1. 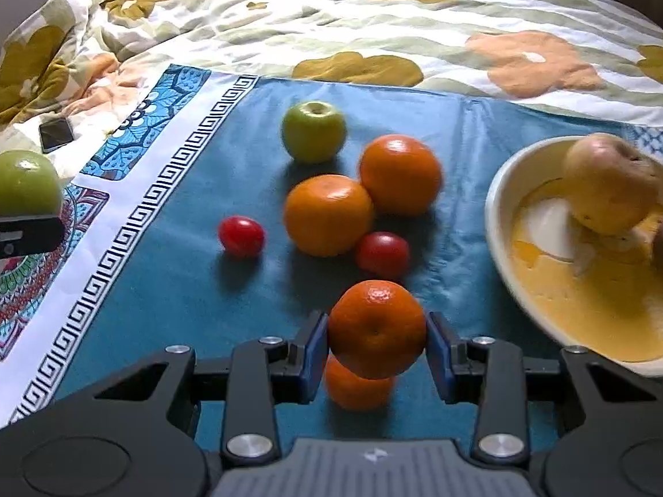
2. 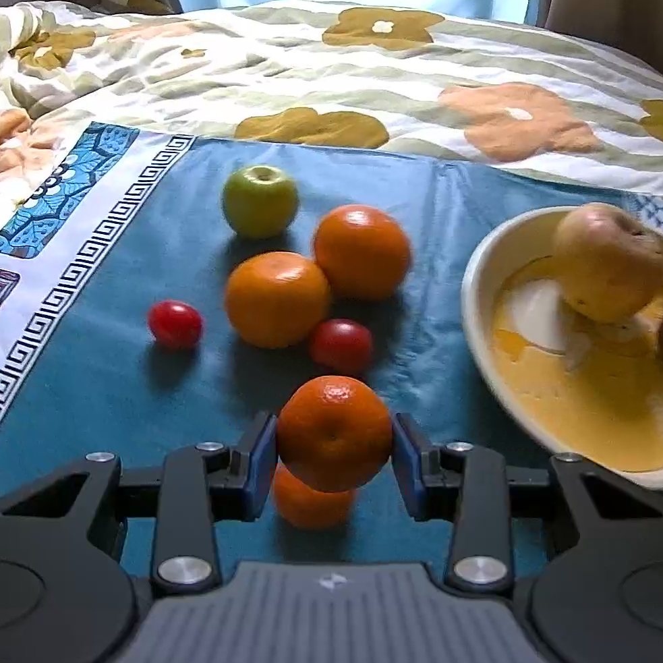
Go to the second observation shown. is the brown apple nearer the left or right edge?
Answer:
Right.
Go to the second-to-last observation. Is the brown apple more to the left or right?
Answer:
Right.
